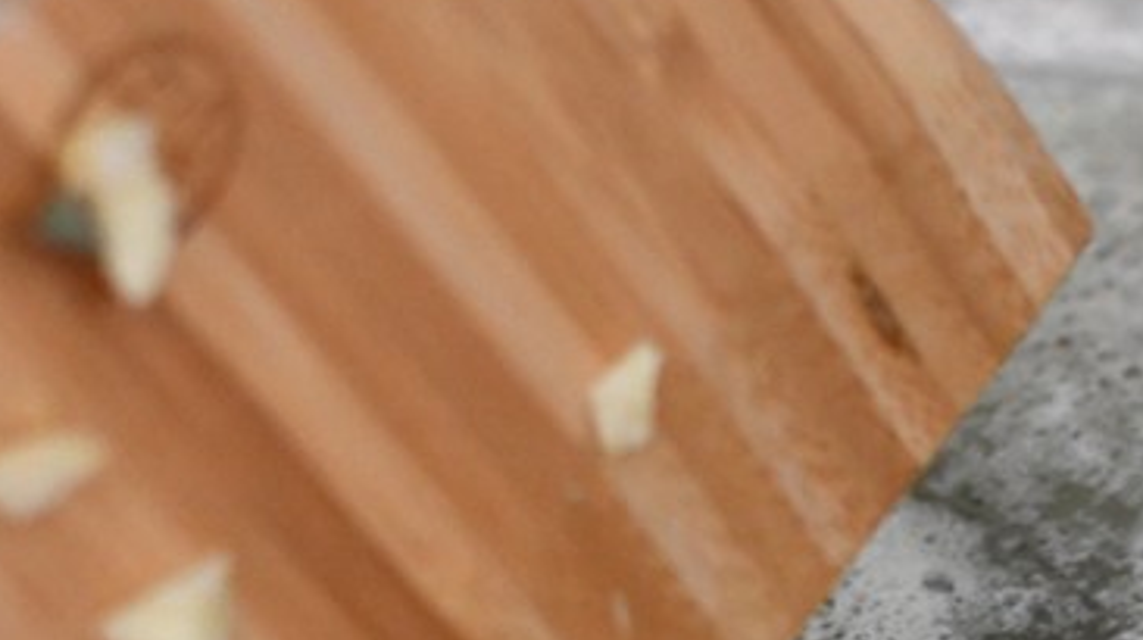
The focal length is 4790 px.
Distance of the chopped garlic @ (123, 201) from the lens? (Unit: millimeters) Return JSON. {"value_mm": 373}
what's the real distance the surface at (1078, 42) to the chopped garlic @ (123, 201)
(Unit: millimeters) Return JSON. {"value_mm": 200}
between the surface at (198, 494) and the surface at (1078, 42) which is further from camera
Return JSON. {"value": "surface at (1078, 42)"}
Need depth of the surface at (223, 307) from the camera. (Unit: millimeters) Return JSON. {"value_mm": 384}
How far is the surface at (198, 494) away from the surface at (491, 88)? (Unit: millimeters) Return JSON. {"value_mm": 45}
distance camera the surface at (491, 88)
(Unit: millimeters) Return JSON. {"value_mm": 401}
